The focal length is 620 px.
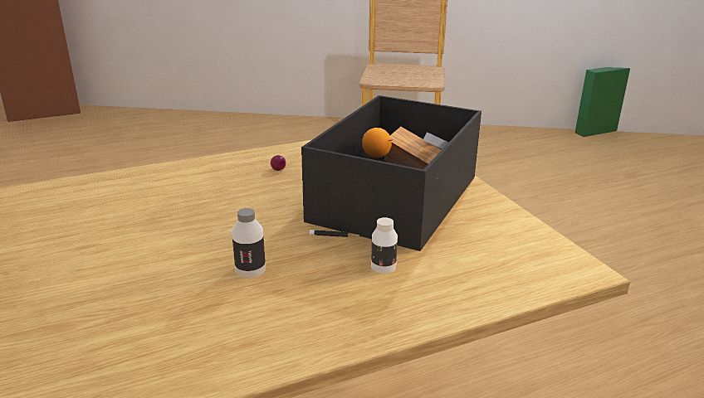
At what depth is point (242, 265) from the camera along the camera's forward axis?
1.101 metres

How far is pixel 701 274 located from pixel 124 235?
221.3 cm

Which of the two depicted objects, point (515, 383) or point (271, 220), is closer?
point (271, 220)

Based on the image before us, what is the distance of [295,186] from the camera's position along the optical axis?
144.7 centimetres

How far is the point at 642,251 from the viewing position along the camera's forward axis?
2.591 m

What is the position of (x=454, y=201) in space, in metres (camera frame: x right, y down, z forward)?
(0.227, 0.005, 1.365)

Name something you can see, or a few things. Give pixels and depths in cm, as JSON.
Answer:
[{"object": "ball", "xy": [278, 162], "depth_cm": 150.4}, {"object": "block", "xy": [410, 150], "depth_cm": 136.3}, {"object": "pencil", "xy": [331, 233], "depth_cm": 124.0}, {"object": "bottle", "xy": [248, 245], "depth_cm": 108.0}]

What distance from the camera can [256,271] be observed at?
1.109 metres

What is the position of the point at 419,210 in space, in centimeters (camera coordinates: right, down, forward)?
(12.7, 2.1, 115.8)

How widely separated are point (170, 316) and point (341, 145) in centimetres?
55.1

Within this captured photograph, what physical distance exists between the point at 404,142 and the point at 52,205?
0.789m

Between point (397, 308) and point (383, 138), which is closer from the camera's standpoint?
point (397, 308)

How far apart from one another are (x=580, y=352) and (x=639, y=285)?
1.716 ft

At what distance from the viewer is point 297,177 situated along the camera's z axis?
149.2cm

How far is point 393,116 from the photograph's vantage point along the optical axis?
1.523m

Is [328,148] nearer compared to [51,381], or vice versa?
[51,381]

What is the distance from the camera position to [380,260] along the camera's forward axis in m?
1.116

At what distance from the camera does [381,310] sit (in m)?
1.029
